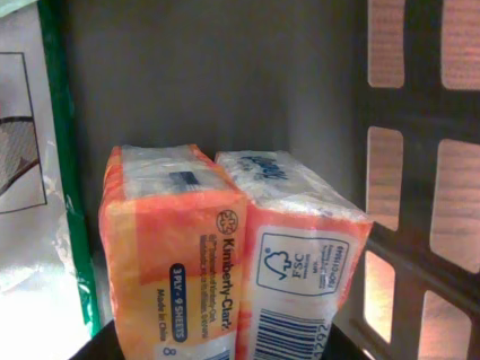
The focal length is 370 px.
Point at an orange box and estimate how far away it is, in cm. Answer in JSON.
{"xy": [174, 202], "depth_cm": 6.1}
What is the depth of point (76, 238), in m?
0.108
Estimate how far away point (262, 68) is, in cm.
10.2
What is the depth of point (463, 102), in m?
0.071
